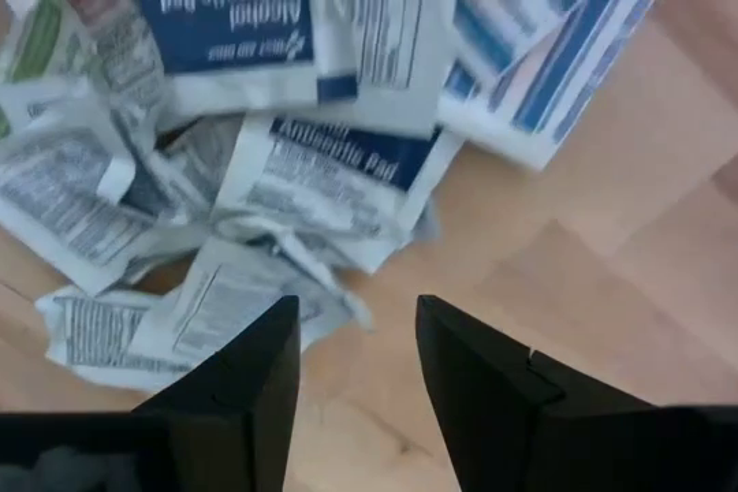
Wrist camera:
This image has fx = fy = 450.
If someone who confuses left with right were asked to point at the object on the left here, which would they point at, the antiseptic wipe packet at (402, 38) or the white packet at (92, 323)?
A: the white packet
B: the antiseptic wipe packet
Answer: B
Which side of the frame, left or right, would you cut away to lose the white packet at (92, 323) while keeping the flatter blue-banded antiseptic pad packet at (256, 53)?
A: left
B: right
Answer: A
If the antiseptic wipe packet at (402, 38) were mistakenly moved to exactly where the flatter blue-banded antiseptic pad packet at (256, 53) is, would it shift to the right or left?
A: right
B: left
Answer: B
